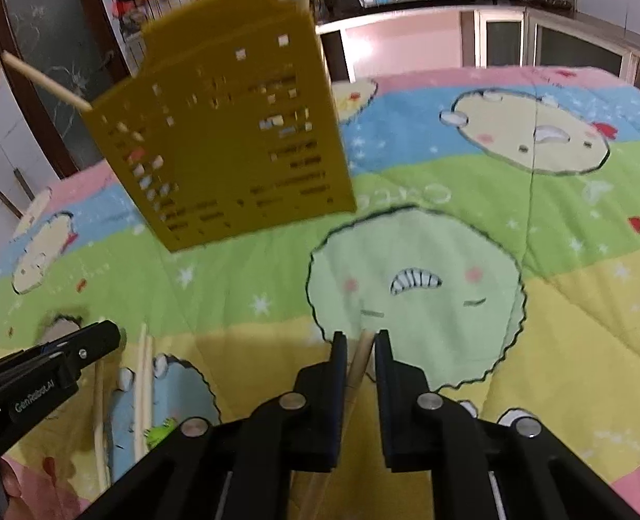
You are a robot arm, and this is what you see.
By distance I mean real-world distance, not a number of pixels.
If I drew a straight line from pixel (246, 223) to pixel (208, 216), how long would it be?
about 2.8 cm
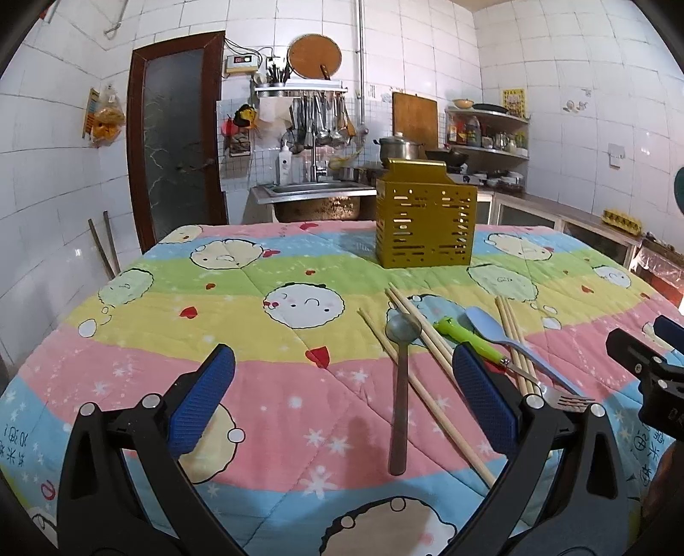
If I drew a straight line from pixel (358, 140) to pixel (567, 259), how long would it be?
about 153.1 cm
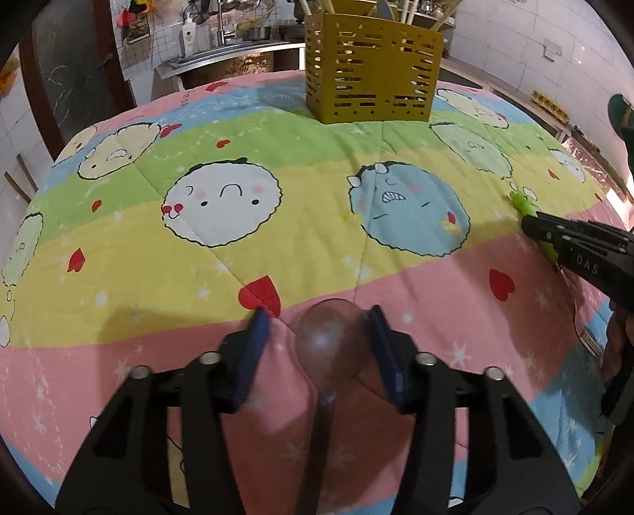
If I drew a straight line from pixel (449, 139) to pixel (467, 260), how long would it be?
about 17.5 cm
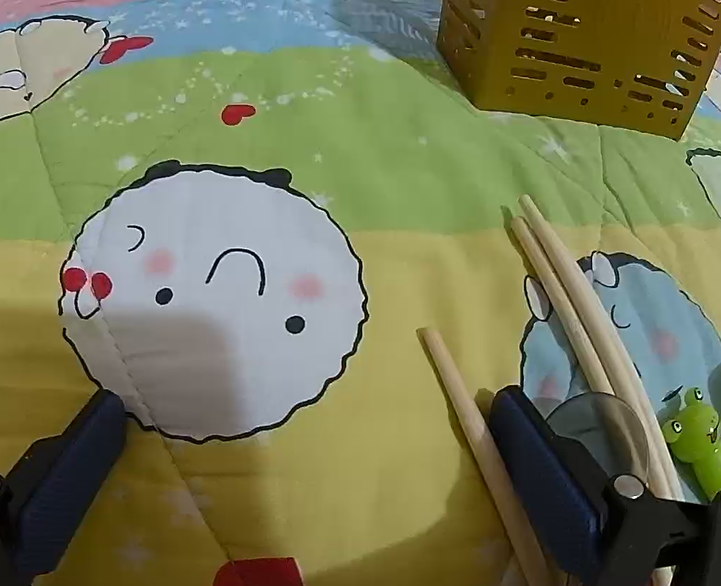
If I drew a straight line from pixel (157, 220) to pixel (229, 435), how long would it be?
about 7.5 cm
